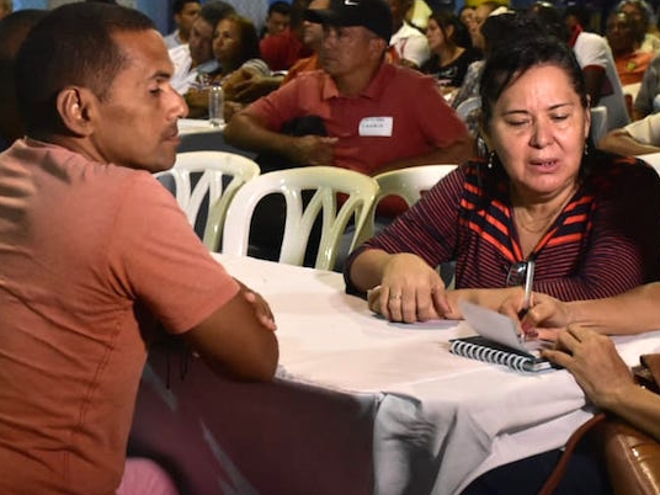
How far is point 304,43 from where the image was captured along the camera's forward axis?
8.29 meters

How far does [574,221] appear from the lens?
2.86m

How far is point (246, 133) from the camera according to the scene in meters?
5.46

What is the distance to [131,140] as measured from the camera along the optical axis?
2.21 m

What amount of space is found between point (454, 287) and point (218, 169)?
1643 millimetres

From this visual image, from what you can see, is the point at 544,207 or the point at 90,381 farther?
the point at 544,207

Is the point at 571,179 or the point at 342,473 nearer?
the point at 342,473

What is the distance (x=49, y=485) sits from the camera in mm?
2064

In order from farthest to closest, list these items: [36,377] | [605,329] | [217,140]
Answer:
[217,140], [605,329], [36,377]

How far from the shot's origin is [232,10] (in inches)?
350

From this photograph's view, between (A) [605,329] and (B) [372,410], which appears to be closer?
(B) [372,410]

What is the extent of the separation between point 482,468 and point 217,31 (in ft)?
20.9

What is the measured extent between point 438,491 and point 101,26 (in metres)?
0.88

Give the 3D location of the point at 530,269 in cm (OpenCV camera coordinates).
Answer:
(36, 4, 251)

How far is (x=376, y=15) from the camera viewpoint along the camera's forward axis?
5.29 m

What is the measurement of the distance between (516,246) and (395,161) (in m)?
2.28

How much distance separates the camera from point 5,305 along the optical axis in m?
2.06

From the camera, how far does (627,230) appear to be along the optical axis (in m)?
2.80

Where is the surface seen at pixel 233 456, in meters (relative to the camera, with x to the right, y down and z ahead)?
(-0.17, 0.36, 2.45)

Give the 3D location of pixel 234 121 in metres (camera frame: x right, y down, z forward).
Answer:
(-0.37, -0.50, 5.56)

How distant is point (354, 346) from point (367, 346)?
0.02 m

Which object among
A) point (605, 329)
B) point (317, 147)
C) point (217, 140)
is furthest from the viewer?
point (217, 140)

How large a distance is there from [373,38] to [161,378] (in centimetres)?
294
